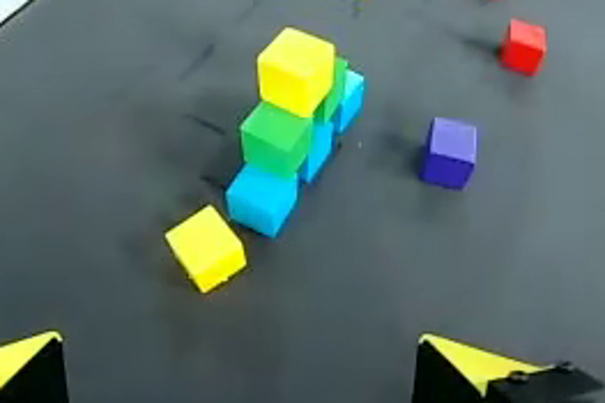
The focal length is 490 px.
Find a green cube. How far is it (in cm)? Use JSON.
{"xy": [274, 137], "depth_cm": 25.0}
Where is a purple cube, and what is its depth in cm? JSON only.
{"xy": [449, 160], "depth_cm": 27.2}
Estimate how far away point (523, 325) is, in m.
0.23
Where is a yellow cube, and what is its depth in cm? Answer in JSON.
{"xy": [208, 247], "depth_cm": 25.1}
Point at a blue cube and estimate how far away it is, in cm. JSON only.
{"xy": [258, 199], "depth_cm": 26.3}
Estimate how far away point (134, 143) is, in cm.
33.3
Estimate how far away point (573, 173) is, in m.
0.29
